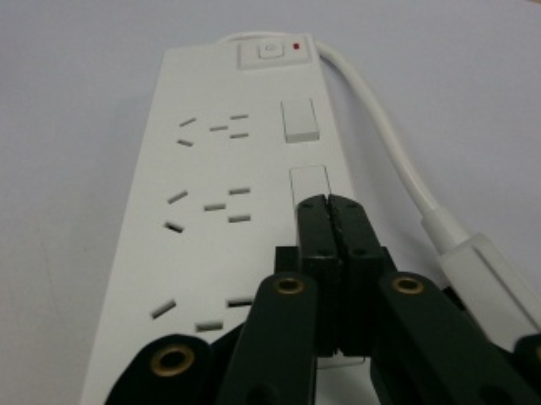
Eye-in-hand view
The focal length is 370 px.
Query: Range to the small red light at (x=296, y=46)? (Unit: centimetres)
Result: About 19.5 cm from the camera.
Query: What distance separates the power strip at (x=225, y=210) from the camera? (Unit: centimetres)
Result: The camera is 13.2 cm from the power strip at (x=225, y=210).
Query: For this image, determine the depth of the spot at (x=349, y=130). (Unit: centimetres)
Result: Approximately 18.7 cm.
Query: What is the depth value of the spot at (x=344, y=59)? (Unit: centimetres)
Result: Depth: 21.3 cm.
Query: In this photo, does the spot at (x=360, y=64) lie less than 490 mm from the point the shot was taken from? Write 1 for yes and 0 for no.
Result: 1
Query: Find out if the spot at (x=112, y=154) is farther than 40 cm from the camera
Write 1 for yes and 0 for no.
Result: 0
